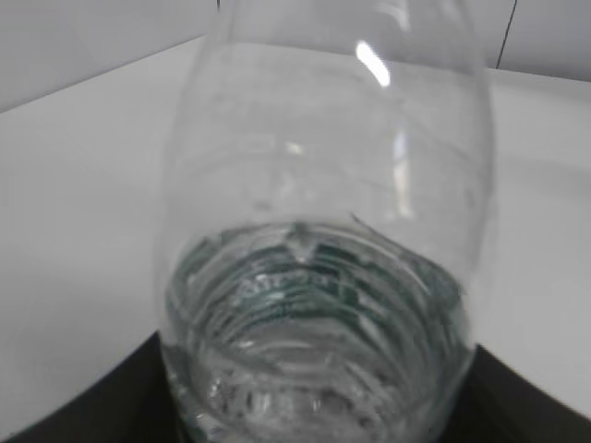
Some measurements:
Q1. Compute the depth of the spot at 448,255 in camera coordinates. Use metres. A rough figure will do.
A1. around 0.26 metres

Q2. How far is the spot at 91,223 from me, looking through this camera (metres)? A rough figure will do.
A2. around 0.27 metres

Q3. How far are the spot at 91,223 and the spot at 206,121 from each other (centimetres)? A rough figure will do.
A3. around 15 centimetres

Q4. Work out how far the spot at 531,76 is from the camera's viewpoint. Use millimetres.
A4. around 547 millimetres

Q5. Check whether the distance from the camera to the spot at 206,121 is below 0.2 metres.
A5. nope

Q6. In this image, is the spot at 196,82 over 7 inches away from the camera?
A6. yep

